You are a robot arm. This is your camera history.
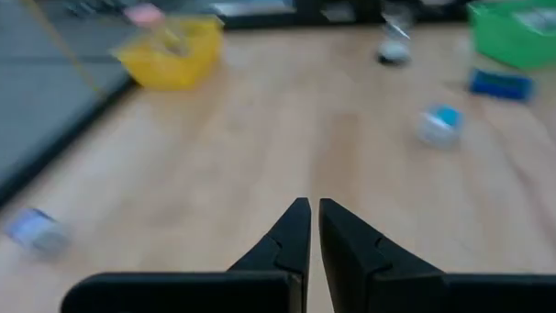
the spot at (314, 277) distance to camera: 216mm
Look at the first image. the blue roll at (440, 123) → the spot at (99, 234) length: 334mm
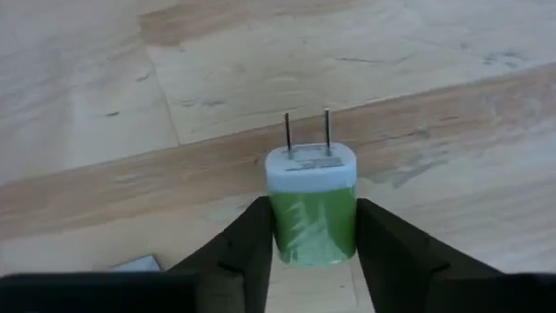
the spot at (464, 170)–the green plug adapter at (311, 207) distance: 71mm
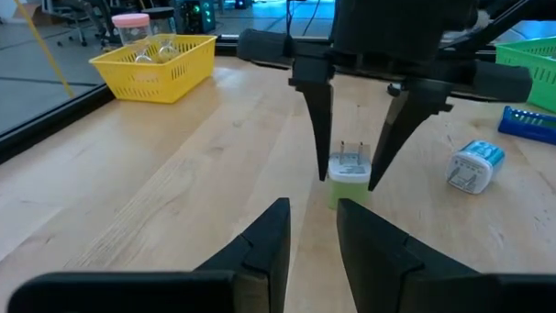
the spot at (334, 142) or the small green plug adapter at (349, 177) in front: The small green plug adapter at (349, 177)
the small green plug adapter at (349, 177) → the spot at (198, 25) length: 4434mm
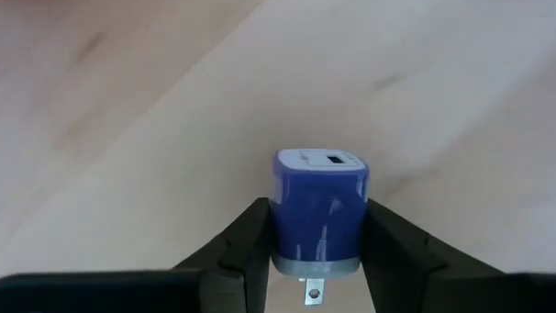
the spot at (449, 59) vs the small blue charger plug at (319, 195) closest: The small blue charger plug at (319, 195)
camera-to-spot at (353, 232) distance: 87mm
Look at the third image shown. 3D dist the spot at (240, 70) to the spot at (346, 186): 355mm
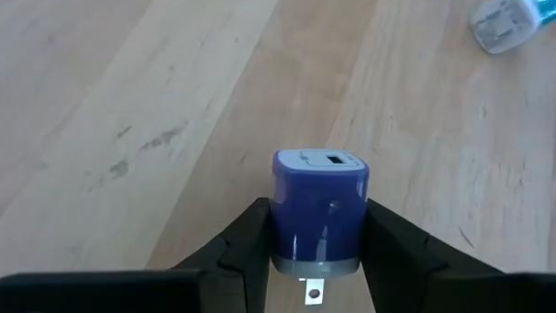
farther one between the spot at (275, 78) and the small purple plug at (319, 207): The spot at (275, 78)
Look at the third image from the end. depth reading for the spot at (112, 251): 198mm
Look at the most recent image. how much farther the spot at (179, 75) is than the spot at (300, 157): 26mm
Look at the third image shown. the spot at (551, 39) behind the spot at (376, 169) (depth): 177mm
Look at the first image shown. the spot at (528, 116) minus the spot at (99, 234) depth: 44mm
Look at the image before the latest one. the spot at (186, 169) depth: 119mm
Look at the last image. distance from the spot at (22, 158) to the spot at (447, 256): 129mm
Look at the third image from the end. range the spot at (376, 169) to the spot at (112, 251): 187mm
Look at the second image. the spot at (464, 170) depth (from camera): 118mm
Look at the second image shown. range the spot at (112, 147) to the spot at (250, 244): 82mm
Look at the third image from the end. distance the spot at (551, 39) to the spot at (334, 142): 348mm
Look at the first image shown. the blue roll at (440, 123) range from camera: 281mm
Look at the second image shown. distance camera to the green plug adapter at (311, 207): 92mm
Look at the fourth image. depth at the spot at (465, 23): 112mm
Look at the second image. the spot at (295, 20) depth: 105mm
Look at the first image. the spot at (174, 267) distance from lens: 236mm
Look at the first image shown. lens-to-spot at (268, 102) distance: 400mm
